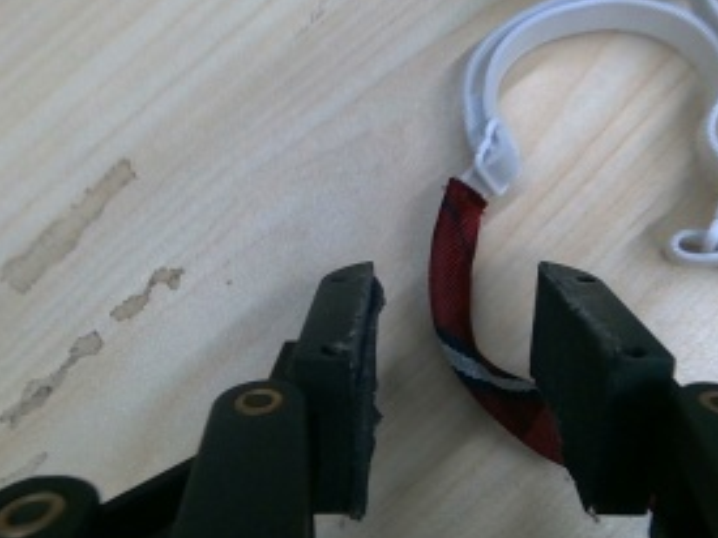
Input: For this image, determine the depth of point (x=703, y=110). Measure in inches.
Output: approximately 4.5 in
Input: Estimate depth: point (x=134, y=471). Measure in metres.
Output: approximately 0.123 m
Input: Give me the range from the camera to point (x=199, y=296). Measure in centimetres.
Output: approximately 12.6 cm
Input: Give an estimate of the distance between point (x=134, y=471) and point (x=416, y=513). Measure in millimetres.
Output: approximately 60 mm
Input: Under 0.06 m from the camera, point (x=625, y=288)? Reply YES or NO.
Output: NO
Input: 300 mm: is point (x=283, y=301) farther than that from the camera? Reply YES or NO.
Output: NO
